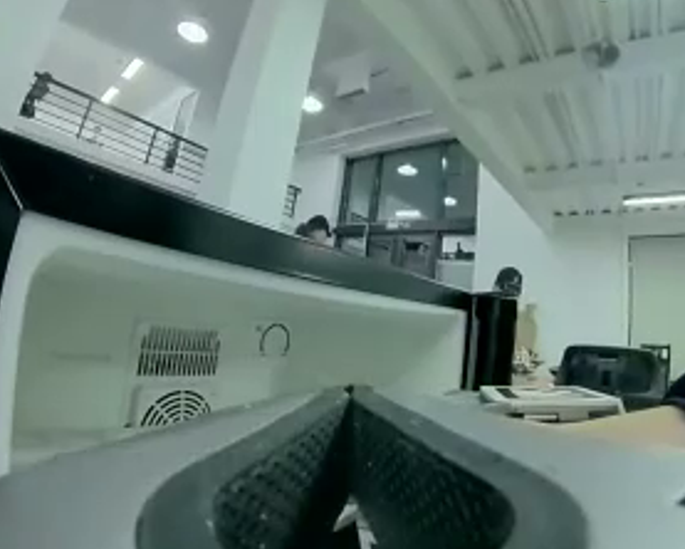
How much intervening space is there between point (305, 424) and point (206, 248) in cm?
9.2

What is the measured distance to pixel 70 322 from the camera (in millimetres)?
269

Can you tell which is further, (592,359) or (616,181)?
(616,181)

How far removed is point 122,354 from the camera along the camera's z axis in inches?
12.19

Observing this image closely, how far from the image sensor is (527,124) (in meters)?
3.007

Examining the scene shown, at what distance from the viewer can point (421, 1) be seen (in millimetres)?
1812

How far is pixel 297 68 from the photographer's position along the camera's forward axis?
4.074 feet

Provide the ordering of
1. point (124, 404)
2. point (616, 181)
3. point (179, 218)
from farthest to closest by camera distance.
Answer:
point (616, 181), point (124, 404), point (179, 218)

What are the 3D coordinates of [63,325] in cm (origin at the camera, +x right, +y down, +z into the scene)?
(-22.5, 4.8, 26.4)

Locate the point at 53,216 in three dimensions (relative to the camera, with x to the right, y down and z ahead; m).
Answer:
(-0.095, -0.016, 0.104)

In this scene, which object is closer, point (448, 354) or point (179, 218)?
point (179, 218)

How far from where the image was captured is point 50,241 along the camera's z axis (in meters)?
0.103

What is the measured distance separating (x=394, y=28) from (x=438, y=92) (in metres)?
0.670

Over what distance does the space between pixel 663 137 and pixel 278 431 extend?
4.207 metres

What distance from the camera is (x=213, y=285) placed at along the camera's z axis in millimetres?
168

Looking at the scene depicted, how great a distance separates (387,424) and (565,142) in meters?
4.008

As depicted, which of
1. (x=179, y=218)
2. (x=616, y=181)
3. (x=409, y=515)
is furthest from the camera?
(x=616, y=181)

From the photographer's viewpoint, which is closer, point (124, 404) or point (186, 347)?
point (124, 404)

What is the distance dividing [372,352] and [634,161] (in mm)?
4319

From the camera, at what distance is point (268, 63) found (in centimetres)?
114.1

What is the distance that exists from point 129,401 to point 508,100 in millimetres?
2893

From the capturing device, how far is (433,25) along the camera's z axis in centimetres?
201.3

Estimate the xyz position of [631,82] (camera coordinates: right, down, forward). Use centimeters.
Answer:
(217.0, -133.9, 211.4)
